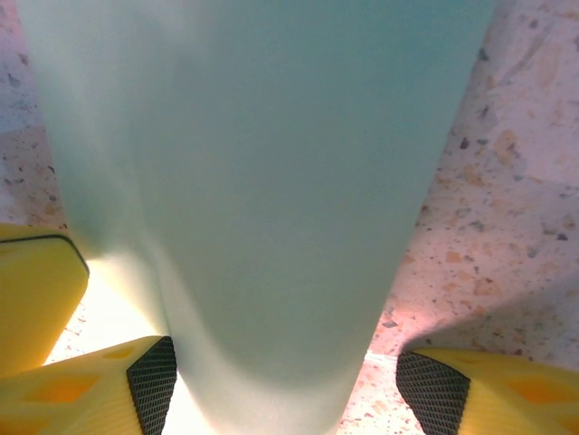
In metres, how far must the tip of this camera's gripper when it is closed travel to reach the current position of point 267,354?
0.013

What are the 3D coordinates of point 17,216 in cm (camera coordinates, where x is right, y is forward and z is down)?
(-8.0, 10.2, -0.1)

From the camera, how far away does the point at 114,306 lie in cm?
11.0

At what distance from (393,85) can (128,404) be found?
7.8cm

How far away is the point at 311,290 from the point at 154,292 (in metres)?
0.048

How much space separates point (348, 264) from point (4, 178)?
0.312 feet

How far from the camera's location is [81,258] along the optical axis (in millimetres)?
92

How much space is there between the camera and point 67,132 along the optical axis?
8.3 cm

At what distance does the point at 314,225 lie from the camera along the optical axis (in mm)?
78

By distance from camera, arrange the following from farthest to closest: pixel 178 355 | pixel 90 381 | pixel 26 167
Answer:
pixel 178 355 > pixel 26 167 > pixel 90 381

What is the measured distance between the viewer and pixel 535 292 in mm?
70

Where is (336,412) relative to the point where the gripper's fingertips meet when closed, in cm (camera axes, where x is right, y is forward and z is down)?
(1.3, 1.6, 2.5)

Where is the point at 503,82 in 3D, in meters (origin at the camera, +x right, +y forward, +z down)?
(0.034, 0.055, -0.022)

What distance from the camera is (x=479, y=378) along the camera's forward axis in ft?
0.214

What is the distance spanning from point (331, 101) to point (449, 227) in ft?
0.109

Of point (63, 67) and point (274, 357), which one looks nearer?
point (63, 67)

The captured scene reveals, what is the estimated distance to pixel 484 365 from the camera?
7.1 cm

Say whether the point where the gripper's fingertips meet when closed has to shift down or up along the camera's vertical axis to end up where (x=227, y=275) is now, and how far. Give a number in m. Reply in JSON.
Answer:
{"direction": "up", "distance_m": 0.020}

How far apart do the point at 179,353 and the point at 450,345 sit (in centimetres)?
8.2

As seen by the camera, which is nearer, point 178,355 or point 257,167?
point 257,167

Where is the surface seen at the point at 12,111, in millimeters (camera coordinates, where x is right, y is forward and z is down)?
(-67, 84, -27)

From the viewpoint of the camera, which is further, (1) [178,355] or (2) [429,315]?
(1) [178,355]

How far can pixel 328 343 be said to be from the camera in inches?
3.75

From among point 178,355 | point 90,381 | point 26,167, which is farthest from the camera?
point 178,355

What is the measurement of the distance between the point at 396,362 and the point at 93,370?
69mm

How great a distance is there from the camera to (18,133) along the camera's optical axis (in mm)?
87

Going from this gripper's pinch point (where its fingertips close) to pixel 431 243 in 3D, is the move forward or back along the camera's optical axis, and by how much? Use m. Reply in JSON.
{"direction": "back", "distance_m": 0.022}
